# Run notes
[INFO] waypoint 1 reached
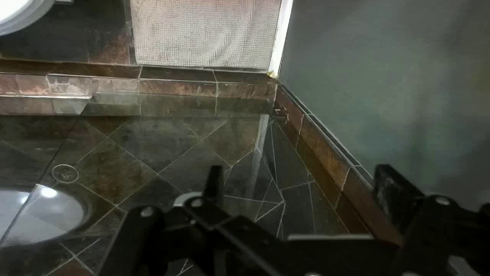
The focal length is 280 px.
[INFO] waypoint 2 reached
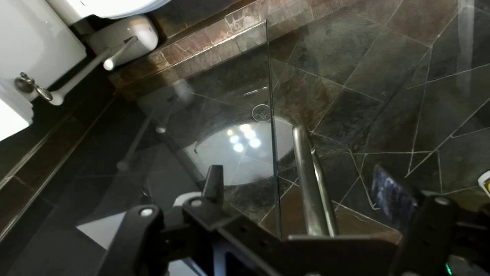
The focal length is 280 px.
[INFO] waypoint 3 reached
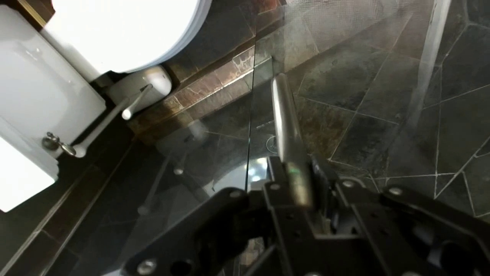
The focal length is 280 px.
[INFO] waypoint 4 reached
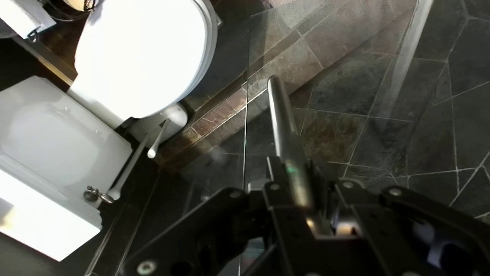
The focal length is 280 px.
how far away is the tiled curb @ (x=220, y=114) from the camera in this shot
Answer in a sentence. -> Its depth is about 1230 mm.
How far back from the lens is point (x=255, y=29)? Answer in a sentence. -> I'd say 1203 mm.
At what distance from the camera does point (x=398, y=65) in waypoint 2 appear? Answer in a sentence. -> I'd say 1268 mm.
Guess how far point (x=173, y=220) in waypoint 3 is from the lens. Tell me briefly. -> 1022 mm or so.
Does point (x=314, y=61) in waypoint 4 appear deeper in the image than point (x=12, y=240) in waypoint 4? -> yep
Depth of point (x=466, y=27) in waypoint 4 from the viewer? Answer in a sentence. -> It's about 1119 mm away.
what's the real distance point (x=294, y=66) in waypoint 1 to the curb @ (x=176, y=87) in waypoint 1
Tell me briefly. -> About 476 mm apart.
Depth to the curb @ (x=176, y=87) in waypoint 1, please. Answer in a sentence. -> I'd estimate 1116 mm.
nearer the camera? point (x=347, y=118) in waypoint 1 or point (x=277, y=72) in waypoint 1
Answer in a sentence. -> Point (x=347, y=118) in waypoint 1 is closer to the camera.
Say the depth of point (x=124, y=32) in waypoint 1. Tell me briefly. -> Estimated at 1117 mm.
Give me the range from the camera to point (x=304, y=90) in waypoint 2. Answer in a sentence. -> It's about 1335 mm away.
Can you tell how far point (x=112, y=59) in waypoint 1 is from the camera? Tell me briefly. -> 1163 mm.
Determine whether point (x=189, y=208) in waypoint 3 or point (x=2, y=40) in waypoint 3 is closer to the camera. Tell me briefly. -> point (x=2, y=40) in waypoint 3
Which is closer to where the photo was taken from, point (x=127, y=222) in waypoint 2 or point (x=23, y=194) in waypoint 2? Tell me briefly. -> Should be point (x=127, y=222) in waypoint 2.
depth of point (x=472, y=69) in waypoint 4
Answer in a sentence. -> The camera is 1087 mm from point (x=472, y=69) in waypoint 4.
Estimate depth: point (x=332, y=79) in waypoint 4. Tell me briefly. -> About 1235 mm.
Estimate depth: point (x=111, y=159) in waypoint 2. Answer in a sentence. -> Its depth is about 1048 mm.
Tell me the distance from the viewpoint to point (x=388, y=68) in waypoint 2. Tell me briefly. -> 1278 mm or so.
